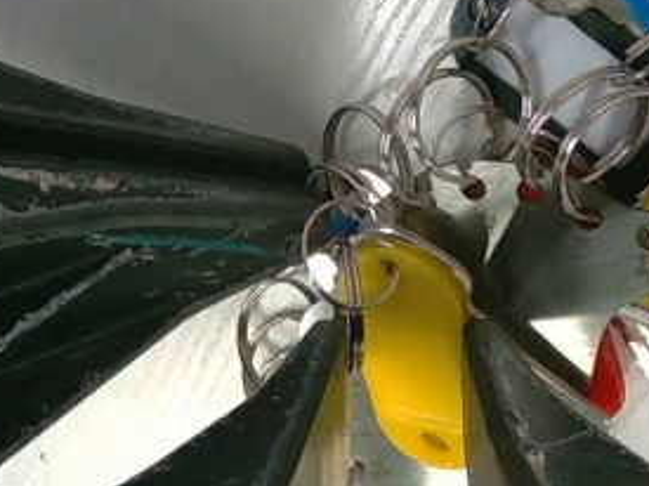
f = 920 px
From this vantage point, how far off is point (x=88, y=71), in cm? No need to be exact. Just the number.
18

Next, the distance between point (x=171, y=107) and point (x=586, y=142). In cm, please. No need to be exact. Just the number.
8

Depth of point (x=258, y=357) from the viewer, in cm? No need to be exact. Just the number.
19

